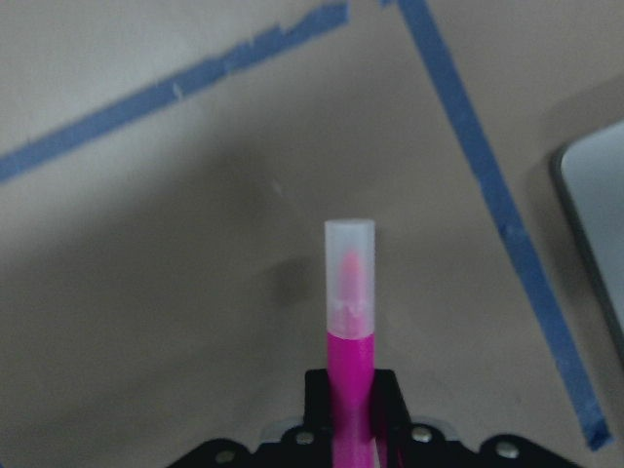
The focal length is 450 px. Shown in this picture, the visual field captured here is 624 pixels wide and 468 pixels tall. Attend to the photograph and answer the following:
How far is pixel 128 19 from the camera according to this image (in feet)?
0.54

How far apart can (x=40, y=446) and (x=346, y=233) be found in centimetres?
16.3

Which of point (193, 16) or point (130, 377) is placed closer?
point (193, 16)

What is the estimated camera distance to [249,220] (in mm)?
174

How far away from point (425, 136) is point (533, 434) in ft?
0.43

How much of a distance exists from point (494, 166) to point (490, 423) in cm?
10.5

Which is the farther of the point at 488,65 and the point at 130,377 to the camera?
the point at 130,377

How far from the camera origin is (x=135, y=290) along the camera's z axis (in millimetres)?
179

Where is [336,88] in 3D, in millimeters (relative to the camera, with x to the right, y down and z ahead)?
(8, -54, 166)

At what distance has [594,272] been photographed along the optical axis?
0.17m

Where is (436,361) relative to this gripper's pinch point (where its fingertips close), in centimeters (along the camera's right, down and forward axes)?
(3.6, -0.7, 2.2)

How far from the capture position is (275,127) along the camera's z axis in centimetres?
16.8

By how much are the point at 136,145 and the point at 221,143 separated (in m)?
0.03

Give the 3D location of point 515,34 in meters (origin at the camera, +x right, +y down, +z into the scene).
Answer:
(0.072, -0.072, 0.162)

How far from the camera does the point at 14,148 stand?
0.17 metres

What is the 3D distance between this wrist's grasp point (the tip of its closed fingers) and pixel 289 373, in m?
0.03

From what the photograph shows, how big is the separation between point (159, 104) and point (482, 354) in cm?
15.8

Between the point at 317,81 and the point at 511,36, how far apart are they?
71 millimetres

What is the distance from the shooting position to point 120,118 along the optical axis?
0.552ft

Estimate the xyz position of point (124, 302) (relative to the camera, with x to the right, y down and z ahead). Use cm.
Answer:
(-7.6, 2.7, 18.0)

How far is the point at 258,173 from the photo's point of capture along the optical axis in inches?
6.73

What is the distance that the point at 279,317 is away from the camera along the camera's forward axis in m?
0.18

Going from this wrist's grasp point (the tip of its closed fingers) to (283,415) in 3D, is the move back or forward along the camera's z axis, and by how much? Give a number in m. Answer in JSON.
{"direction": "forward", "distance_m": 0.026}

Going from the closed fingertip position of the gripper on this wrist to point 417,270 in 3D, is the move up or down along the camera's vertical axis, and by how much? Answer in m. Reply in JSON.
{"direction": "up", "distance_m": 0.044}
